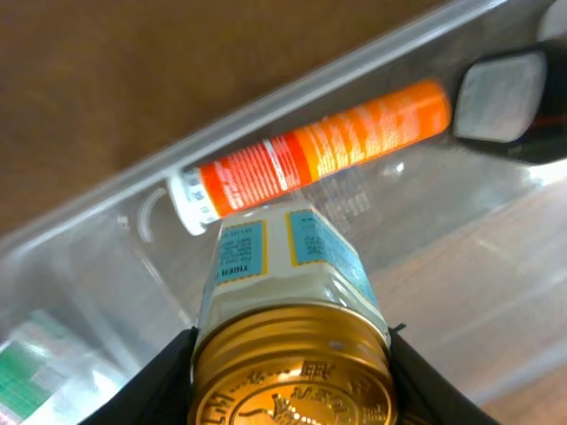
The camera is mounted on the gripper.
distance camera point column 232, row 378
6.9cm.
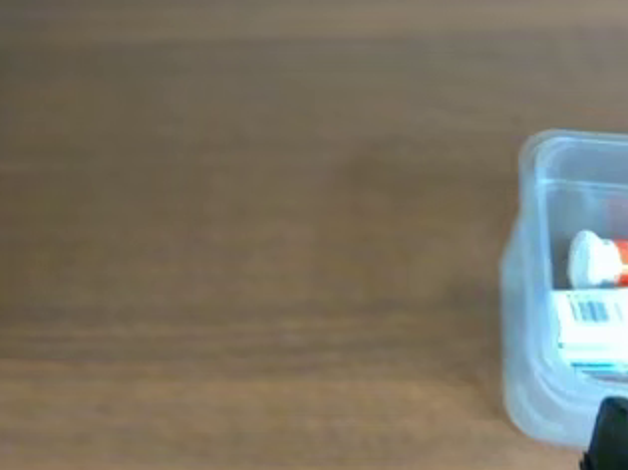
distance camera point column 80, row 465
33.1cm.
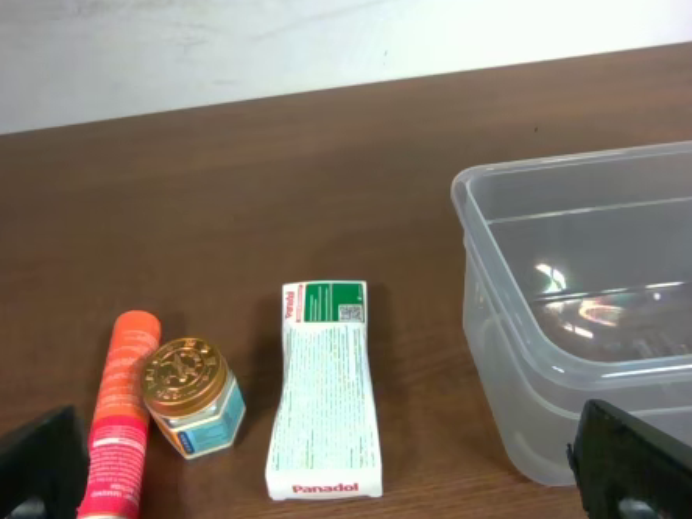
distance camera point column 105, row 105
56.9cm.
